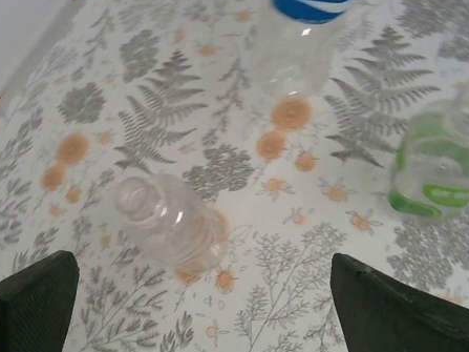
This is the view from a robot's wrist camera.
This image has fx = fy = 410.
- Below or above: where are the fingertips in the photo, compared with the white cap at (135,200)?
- The fingertips appear below the white cap at (135,200) in the photo.
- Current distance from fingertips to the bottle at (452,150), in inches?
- Close to 7.4 inches.
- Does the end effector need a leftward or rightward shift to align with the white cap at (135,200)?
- My answer: left.
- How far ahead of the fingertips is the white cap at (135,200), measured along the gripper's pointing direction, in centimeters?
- Approximately 9.2 centimeters.
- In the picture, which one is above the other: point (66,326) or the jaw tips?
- In the picture, the jaw tips are above point (66,326).
